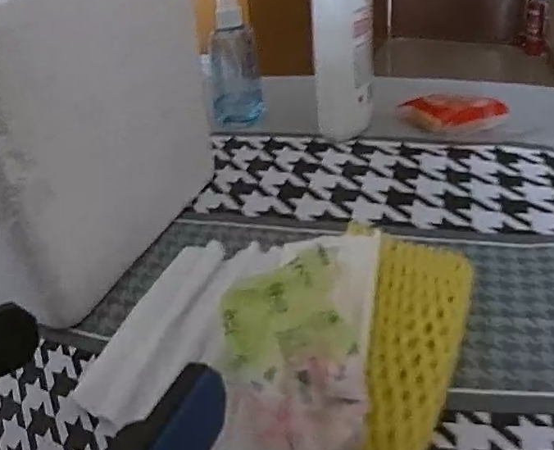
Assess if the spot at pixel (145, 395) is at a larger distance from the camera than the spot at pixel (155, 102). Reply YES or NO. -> NO
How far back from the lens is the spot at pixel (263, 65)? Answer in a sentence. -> Along the camera's viewing axis, the spot at pixel (263, 65) is 62.3 inches out.
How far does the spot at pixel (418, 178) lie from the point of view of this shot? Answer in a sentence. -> The spot at pixel (418, 178) has a depth from the camera of 12.9 inches.
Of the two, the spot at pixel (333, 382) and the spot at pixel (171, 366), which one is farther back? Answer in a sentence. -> Of the spot at pixel (333, 382) and the spot at pixel (171, 366), the one with the larger depth is the spot at pixel (171, 366).
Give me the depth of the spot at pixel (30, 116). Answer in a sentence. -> The spot at pixel (30, 116) appears at a camera distance of 8.0 inches.
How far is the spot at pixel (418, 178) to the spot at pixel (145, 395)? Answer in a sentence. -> The spot at pixel (145, 395) lies at a distance from the spot at pixel (418, 178) of about 8.8 inches.
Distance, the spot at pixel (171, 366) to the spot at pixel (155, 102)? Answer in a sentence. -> The spot at pixel (171, 366) and the spot at pixel (155, 102) sit about 6.0 inches from each other.
